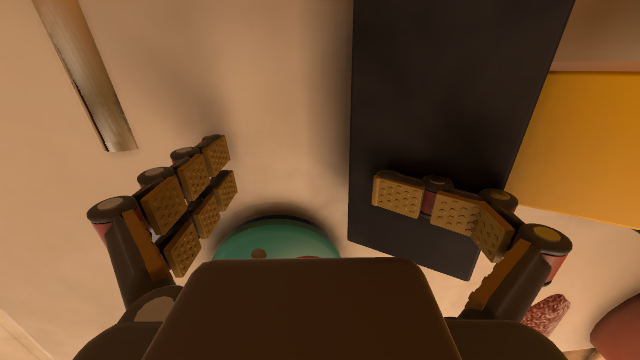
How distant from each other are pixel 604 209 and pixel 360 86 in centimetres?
13.4

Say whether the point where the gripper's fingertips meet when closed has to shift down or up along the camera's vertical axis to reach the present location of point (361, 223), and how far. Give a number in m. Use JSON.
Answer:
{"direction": "down", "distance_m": 0.040}

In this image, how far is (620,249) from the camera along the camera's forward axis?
29.1cm

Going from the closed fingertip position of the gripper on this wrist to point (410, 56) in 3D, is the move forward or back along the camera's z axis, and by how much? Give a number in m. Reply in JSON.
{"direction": "back", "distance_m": 0.057}

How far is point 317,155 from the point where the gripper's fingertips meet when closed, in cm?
3.3

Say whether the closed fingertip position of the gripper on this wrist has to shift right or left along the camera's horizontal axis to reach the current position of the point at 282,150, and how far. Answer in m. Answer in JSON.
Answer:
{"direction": "left", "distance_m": 0.031}

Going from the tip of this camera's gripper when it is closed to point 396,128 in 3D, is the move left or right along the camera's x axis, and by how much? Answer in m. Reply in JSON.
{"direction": "right", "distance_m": 0.038}

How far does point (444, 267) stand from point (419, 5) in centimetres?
13.9

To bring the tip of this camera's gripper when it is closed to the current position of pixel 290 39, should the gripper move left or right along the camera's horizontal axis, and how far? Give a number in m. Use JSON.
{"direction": "left", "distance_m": 0.021}

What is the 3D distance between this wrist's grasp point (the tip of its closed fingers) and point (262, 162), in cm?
5.7

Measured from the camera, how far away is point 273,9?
15.1 cm

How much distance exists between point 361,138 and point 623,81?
109mm

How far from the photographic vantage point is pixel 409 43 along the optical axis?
0.359ft

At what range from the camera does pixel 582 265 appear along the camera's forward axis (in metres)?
0.30

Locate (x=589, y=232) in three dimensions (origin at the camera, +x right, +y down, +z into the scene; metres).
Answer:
(0.297, 0.058, 0.272)

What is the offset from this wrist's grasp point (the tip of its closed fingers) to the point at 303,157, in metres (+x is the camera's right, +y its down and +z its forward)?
(-0.015, -0.008, 0.031)

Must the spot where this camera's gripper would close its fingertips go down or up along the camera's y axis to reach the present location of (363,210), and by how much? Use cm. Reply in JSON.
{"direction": "down", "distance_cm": 3.1}

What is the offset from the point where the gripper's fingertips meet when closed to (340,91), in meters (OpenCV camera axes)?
(0.013, -0.053, 0.009)

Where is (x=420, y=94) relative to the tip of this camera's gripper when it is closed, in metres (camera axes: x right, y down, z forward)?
(0.046, -0.030, -0.053)

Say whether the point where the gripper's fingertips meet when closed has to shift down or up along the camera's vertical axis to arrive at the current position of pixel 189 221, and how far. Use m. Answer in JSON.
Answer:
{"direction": "down", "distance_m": 0.032}
